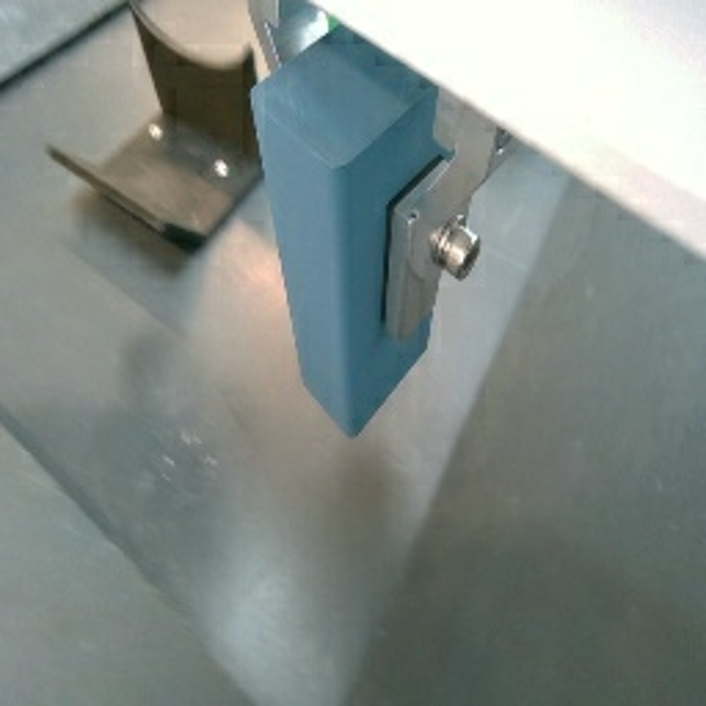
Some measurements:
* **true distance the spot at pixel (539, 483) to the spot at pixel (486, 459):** 3.3 cm
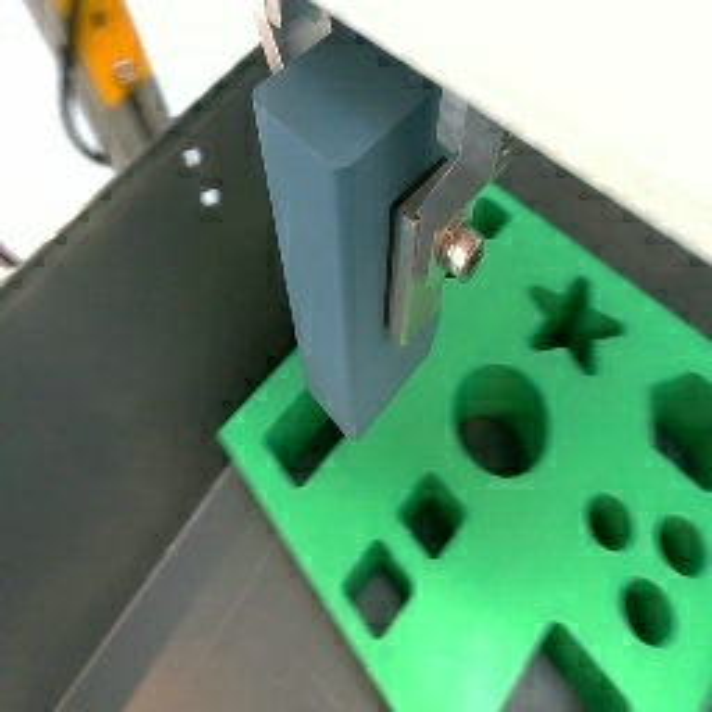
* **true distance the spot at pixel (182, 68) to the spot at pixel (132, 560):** 45.7 cm
